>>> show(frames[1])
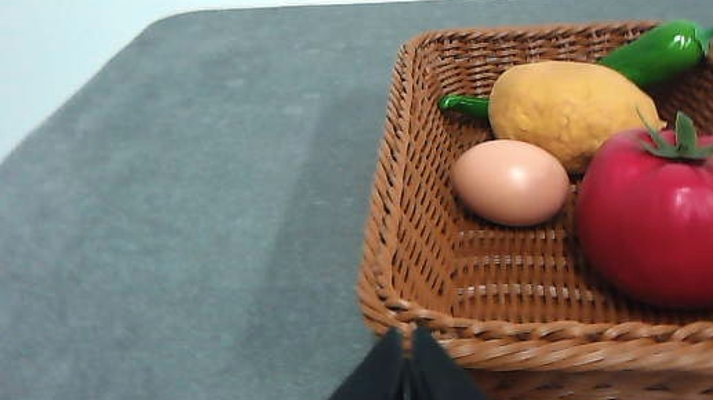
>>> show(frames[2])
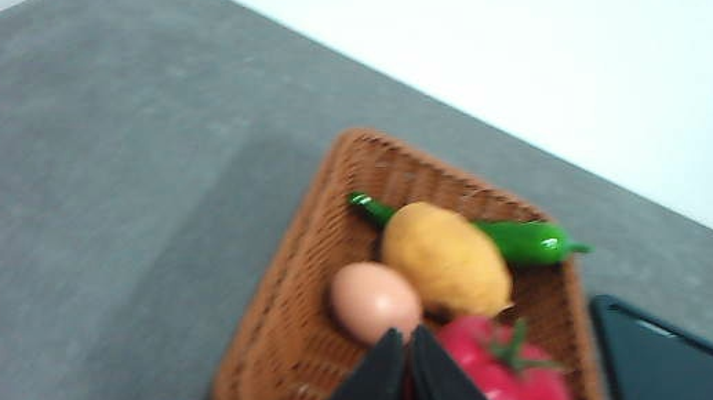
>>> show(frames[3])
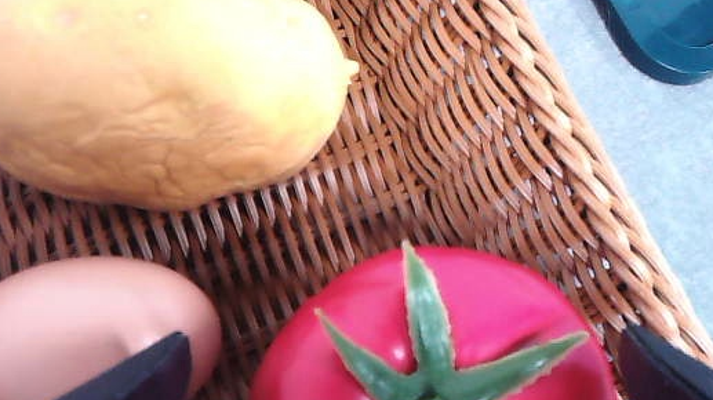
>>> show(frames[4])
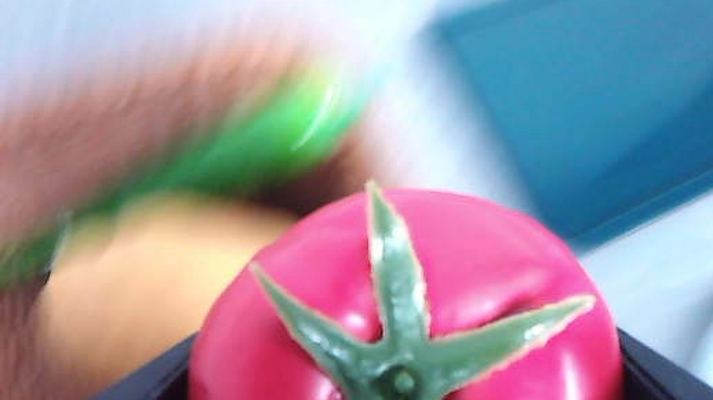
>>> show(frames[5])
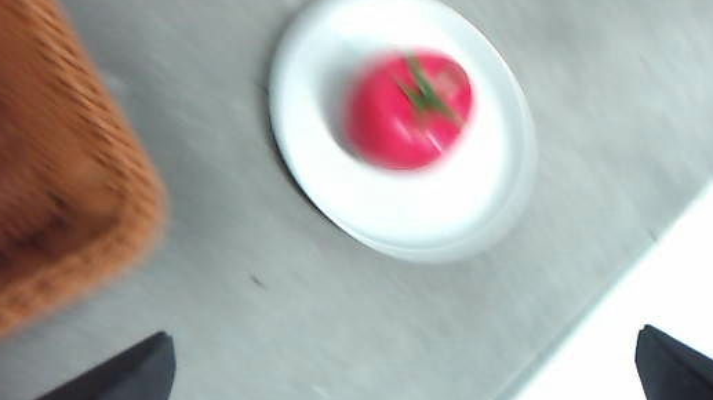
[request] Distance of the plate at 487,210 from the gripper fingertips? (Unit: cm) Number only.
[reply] 31.1
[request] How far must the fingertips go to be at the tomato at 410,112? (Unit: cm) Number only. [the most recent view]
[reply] 24.8
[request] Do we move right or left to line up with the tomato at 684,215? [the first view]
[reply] right
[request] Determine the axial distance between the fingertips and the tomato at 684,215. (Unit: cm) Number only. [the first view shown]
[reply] 11.3
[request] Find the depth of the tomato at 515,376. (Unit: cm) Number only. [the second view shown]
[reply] 30.6
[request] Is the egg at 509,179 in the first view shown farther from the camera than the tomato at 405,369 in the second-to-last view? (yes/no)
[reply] yes
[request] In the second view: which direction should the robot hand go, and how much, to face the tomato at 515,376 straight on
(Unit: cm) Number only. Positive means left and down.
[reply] (-5.2, +12.0)
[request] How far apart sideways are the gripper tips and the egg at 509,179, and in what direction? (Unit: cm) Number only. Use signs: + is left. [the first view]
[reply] -4.9
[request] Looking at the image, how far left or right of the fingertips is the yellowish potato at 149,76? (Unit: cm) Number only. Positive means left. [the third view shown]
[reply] +6.0
